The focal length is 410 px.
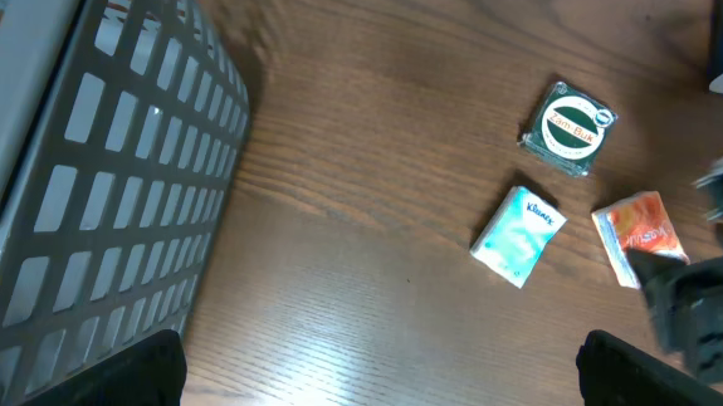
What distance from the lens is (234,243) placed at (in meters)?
0.39

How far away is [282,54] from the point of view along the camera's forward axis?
1.302 ft

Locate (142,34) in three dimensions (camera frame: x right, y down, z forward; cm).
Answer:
(-10.2, -7.9, 19.5)

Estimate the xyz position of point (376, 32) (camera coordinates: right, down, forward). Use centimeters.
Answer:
(1.5, -16.4, 39.3)

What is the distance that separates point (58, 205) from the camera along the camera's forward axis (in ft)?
0.53

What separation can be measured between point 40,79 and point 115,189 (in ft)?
0.23

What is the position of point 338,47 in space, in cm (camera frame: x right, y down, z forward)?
(-2.1, -14.9, 39.4)

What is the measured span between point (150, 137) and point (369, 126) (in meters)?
0.21

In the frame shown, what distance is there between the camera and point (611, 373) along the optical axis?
77 millimetres

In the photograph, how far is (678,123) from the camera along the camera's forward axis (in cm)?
37.0

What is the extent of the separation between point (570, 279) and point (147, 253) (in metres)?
0.35

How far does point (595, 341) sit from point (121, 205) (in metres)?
0.21

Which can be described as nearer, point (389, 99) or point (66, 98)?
point (66, 98)

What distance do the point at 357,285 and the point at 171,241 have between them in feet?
0.55

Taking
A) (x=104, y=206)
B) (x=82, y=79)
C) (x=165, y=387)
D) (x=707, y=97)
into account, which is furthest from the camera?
(x=707, y=97)

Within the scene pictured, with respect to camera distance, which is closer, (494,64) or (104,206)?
(104,206)

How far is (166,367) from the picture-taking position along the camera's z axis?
93 mm

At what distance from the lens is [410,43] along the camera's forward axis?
39.0 cm

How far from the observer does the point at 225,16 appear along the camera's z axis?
40.2 centimetres

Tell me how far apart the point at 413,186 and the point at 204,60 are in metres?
0.21

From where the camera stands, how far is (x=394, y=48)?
391mm

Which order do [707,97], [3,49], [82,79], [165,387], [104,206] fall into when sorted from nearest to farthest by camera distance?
[165,387]
[3,49]
[82,79]
[104,206]
[707,97]

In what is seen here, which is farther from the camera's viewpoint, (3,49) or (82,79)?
(82,79)
